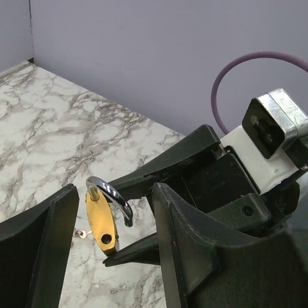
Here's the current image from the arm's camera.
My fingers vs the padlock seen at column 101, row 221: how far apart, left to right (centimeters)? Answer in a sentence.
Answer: For the fingers to line up with the padlock seen at column 101, row 221, the hand should shift 1.1 centimetres to the left.
